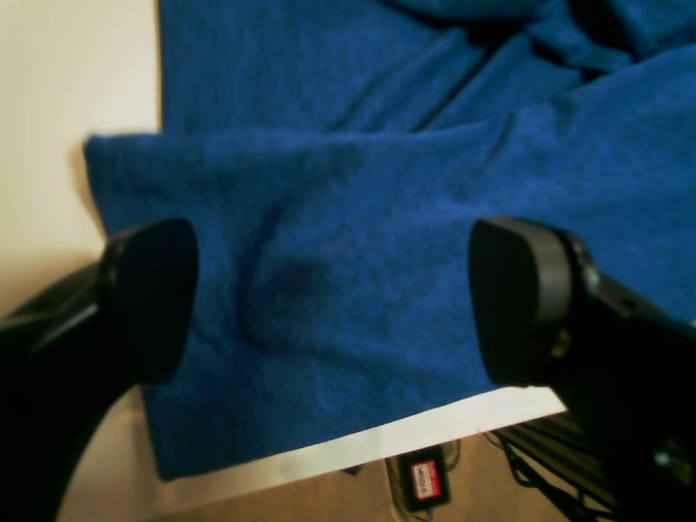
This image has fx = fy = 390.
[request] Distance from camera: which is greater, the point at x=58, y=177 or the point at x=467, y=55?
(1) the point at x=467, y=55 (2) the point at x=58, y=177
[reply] (1) the point at x=467, y=55
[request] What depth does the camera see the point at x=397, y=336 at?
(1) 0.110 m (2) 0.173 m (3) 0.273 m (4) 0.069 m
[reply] (2) 0.173 m
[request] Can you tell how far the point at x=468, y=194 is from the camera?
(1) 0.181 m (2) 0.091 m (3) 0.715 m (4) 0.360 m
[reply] (1) 0.181 m
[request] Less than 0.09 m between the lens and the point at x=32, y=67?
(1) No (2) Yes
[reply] (1) No
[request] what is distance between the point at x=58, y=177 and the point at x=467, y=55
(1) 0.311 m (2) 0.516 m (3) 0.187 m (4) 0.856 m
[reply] (3) 0.187 m
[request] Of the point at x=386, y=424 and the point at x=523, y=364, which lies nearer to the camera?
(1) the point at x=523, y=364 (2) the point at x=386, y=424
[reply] (1) the point at x=523, y=364
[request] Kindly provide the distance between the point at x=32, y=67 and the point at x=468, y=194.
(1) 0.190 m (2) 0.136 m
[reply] (1) 0.190 m
